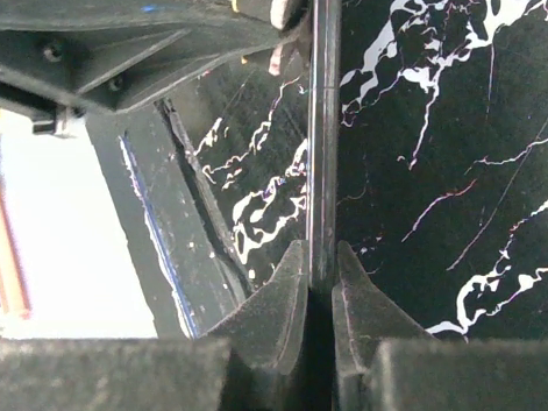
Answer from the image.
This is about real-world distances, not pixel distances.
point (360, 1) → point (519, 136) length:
121 millimeters
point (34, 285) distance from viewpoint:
740 millimeters
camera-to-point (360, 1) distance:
275 millimeters
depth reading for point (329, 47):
102 millimeters
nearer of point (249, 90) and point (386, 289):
point (386, 289)
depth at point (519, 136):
214 millimeters
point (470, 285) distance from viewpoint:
237 millimeters
